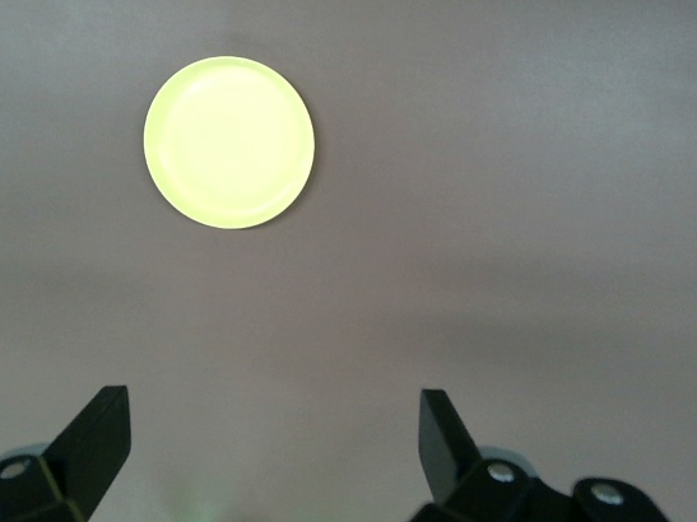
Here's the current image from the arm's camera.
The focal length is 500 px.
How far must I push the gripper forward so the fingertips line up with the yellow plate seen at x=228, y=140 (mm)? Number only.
395
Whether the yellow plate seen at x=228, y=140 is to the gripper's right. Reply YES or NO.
NO
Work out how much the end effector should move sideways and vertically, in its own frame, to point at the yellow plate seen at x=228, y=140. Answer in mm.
left 78; up 105
